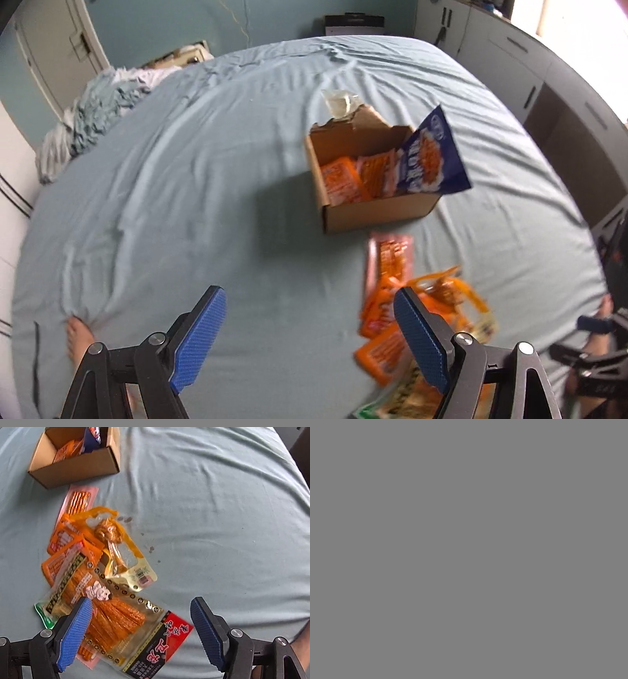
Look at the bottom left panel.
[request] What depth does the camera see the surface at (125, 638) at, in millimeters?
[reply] 280 millimeters
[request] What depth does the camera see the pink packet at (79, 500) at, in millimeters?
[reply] 368 millimeters
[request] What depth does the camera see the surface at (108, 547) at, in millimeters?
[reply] 316 millimeters
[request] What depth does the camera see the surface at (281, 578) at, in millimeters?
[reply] 283 millimeters
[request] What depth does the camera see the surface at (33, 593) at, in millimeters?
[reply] 325 millimeters
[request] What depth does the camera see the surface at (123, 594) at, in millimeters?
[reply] 300 millimeters
